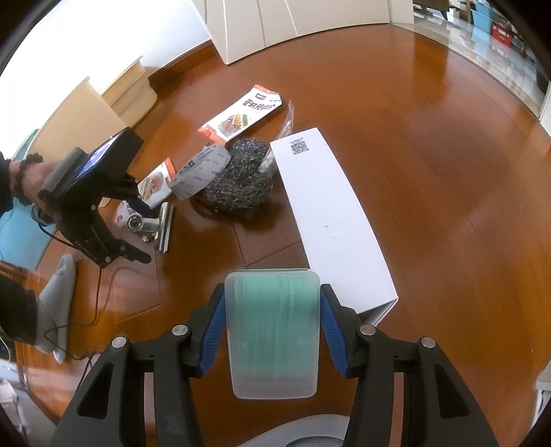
I want to know how far the surface at x=370, y=139 is from the camera.
[A] 49.9 cm [B] 24.6 cm
Answer: B
Of the two, the surface at x=178, y=72 and the surface at x=223, y=390, which is closest to the camera?
[A] the surface at x=178, y=72 [B] the surface at x=223, y=390
Answer: B
If you stretched a string from the surface at x=272, y=65 straight to the surface at x=370, y=139, how long would it be?
[A] 19.1 cm [B] 36.0 cm [C] 128.0 cm [D] 67.9 cm
Answer: B
farther from camera: the surface at x=272, y=65 or the surface at x=177, y=339?
[A] the surface at x=177, y=339 [B] the surface at x=272, y=65
Answer: B
How far is the surface at x=127, y=97 from me, looking through this camera?
[A] 24.3 cm [B] 44.1 cm
Answer: B
